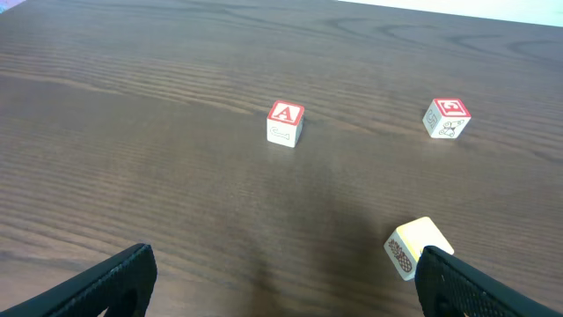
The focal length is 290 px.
Measured against the claw, the block near (417, 234) lies right.
The approach-axis offset between the TCP and the block near (417, 234) is 85 millimetres.
